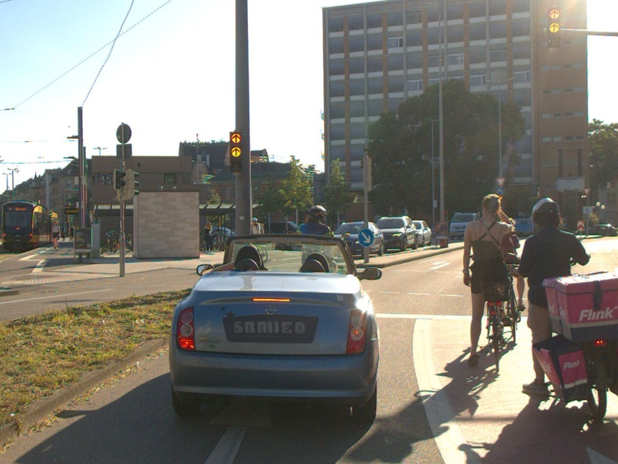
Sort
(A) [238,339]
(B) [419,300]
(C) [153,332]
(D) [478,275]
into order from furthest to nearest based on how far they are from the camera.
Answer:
(B) [419,300] → (C) [153,332] → (D) [478,275] → (A) [238,339]

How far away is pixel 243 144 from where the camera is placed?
1618cm

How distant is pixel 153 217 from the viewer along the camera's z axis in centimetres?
3408

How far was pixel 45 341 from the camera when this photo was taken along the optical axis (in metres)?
8.95

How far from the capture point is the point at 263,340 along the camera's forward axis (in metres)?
5.89

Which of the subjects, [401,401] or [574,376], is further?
[401,401]

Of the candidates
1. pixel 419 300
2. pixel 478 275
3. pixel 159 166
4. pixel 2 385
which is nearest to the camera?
pixel 2 385

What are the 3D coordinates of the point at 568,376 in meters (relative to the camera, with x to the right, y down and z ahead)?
(2.01, 1.07, 6.22)

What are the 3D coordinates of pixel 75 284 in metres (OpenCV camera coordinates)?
(-6.38, 1.36, 21.12)

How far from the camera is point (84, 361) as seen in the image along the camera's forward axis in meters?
7.92

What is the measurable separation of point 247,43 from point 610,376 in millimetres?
11843

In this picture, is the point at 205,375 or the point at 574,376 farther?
the point at 574,376

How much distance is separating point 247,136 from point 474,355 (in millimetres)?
8758

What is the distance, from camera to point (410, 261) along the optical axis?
29172mm

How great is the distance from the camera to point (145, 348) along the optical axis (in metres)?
8.82

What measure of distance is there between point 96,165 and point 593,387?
6757cm

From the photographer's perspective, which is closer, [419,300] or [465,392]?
[465,392]

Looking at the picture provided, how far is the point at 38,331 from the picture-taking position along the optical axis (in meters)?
9.64

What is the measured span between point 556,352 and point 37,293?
603 inches

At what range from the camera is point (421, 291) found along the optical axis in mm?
17731

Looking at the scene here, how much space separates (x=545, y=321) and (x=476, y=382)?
1006mm

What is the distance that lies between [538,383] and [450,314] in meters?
6.01

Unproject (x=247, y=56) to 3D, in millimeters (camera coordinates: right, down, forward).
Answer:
(-1294, -3519, 16420)
